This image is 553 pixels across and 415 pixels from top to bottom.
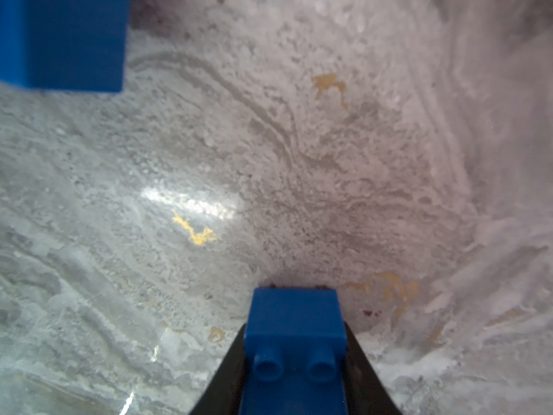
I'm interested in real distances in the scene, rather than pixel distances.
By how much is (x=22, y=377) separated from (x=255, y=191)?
0.505 ft

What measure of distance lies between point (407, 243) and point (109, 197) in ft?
0.34

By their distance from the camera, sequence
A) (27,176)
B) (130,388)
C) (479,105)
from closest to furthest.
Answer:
(479,105) → (27,176) → (130,388)

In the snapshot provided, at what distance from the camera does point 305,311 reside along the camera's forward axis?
7.9 centimetres

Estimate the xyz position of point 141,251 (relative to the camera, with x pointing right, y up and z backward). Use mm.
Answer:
(-50, -15, -91)

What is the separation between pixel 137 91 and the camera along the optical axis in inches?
2.73

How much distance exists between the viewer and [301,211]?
79 mm

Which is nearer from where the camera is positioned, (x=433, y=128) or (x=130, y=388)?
(x=433, y=128)

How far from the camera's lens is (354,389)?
0.06m

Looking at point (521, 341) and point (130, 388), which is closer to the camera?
point (521, 341)

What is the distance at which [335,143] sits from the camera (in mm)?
69

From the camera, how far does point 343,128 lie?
6.8 cm

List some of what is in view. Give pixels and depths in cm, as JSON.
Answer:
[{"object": "single blue brick", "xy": [294, 313], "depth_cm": 7.8}]

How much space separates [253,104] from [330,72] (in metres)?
0.02

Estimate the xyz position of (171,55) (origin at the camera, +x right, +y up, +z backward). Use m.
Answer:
(-0.028, 0.039, -0.065)

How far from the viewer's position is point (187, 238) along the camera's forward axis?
0.09 metres

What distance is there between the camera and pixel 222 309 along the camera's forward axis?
0.10 metres
